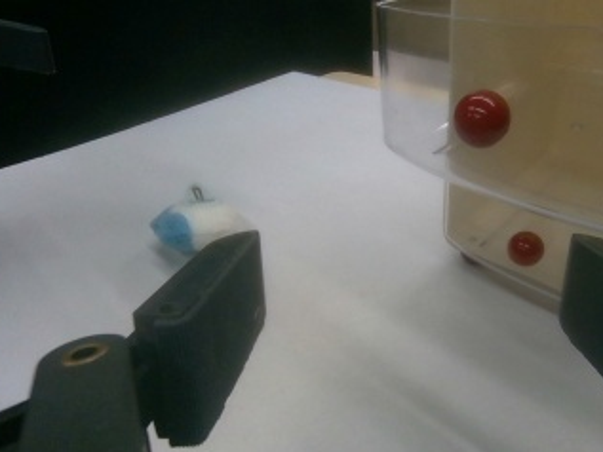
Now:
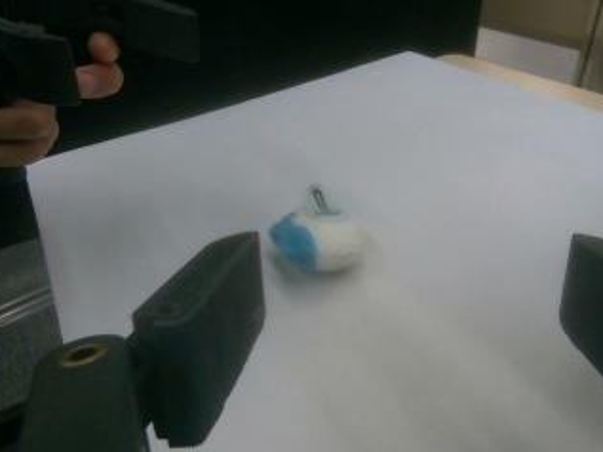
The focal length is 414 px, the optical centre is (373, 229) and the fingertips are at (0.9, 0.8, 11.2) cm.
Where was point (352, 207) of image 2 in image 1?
[230, 198]
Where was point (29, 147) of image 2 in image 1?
out of view
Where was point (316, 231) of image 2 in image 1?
[191, 215]
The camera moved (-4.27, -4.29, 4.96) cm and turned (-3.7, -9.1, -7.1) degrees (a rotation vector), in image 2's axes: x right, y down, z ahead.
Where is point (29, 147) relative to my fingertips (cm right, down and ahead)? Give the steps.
Match in image 1: out of view, so can't triangulate
Depth: about 22.7 cm
Right of the camera: about -19.0 cm
Down from the camera: about -4.6 cm
Offset = (right, down, depth) - fingertips = (-19.0, -4.6, 22.7) - (0.9, 0.8, 11.2) = (-19.9, -5.4, 11.5) cm
Would closing now pinch that exact spot? no
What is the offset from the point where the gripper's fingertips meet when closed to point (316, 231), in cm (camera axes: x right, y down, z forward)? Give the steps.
Match in image 1: (191, 215)
Lens distortion: small
Corrected for the turn = (191, 215) rotated by (3.7, 9.1, 7.1) degrees = (269, 172)
Shift in y = 172 - 231 = -59 px
Pixels from centre = 172 - 229 = -57 px
Depth = (focal length * move down - pixels from centre * move ahead) / shift = (414 * (-4.29) - (-57) * 4.96) / (-59) = (-1776.06 - (-282.72)) / (-59) = -1493.34 / (-59) = 25.3 cm
Right of the camera = (x - centre x) * depth / focal length = (316 - 373) * 25.3 / 414 = -3.5 cm
Down from the camera = (y - centre y) * depth / focal length = (231 - 229) * 25.3 / 414 = 0.1 cm
Offset = (right, down, depth) - fingertips = (-3.5, 0.1, 25.3) - (0.9, 0.8, 11.2) = (-4.4, -0.7, 14.1) cm
Would closing now pinch that exact spot? no
